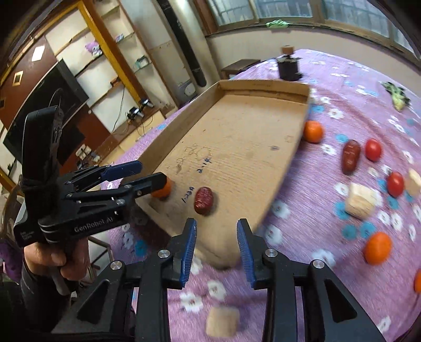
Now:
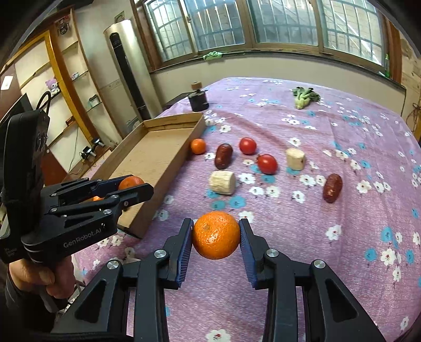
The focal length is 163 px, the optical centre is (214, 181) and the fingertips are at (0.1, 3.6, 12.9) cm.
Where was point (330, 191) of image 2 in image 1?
out of view
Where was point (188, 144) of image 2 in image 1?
[303, 126]
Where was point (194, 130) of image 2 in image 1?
[307, 107]
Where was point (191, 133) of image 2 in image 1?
[308, 110]
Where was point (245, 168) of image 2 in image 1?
[372, 182]
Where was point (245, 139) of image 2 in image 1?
[372, 141]
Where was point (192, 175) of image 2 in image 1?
[311, 175]
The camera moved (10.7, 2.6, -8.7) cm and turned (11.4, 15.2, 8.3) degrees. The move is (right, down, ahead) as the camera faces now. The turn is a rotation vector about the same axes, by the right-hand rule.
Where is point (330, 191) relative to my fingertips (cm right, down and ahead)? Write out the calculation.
In image 1: out of view, so can't triangulate
Depth by eye ≈ 17.8 cm
Right of the camera ≈ 15.6 cm
Down from the camera ≈ 1.4 cm
From the fingertips = (right, down, depth) - fingertips = (15.6, 1.4, 17.8) - (0.1, 3.6, 12.9) = (15.5, -2.2, 4.9) cm
Between the fingers? no
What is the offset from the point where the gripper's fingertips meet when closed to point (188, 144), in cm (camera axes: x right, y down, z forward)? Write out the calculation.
In image 1: (303, 126)
Lens distortion: too large to triangulate
Depth by eye ≈ 30.5 cm
Right of the camera ≈ -5.1 cm
Down from the camera ≈ -7.1 cm
From the fingertips = (right, down, depth) - fingertips = (-5.1, -7.1, 30.5) - (0.1, 3.6, 12.9) = (-5.2, -10.7, 17.6) cm
Between the fingers? no
